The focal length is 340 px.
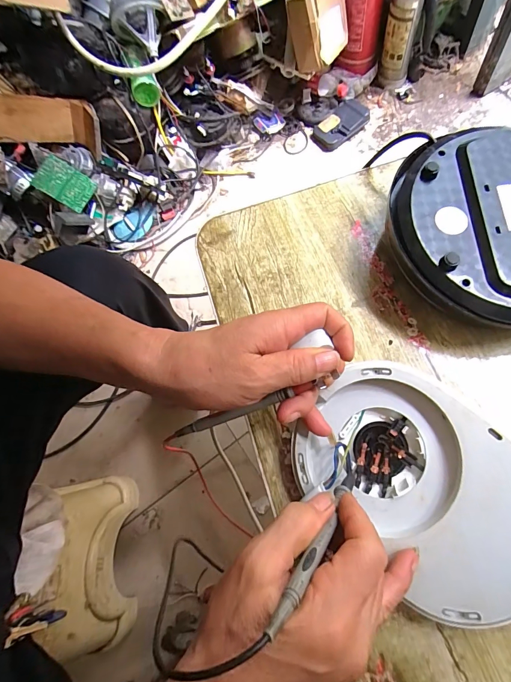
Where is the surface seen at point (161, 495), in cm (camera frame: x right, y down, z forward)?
(-19.3, 33.0, 80.1)

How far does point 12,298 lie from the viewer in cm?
28.4

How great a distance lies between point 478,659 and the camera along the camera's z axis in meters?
0.251

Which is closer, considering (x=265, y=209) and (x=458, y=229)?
(x=458, y=229)

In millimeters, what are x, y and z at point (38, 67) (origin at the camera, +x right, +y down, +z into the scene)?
(-499, -650, 847)

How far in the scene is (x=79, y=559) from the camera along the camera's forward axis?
24.93 inches

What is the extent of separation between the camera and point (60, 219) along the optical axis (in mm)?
942

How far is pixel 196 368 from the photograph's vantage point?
0.230 metres

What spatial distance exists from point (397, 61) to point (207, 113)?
2.030 ft

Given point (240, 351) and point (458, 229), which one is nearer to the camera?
point (240, 351)

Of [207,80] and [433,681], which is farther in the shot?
[207,80]

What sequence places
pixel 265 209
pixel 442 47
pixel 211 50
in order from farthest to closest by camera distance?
pixel 442 47, pixel 211 50, pixel 265 209

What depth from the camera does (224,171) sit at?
1.055m

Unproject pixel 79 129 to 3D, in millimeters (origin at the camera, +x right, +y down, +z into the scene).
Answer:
(-458, -570, 954)

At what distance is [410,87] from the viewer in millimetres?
1055

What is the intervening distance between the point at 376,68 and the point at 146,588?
1.542 meters

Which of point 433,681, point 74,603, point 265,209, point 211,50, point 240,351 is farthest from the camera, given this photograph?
point 211,50

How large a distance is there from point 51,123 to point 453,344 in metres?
1.083

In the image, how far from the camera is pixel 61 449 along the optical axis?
874 mm

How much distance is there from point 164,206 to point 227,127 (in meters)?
0.300

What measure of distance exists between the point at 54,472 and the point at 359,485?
0.785 m

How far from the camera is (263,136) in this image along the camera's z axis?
3.487 feet

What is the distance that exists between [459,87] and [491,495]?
52.82 inches
